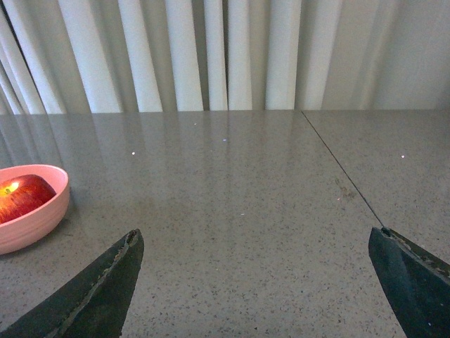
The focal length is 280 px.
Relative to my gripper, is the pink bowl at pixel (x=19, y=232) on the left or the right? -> Confirmed: left.
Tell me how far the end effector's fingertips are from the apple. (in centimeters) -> 30.9 cm.
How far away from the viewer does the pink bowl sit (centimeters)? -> Close to 27.2 cm.
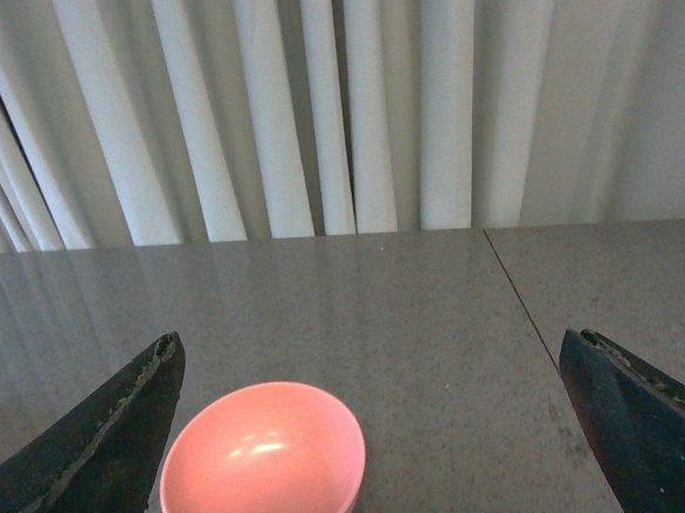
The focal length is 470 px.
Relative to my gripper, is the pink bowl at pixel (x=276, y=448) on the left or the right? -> Confirmed: left.
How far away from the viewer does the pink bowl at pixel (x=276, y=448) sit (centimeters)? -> Close to 36.8 cm.
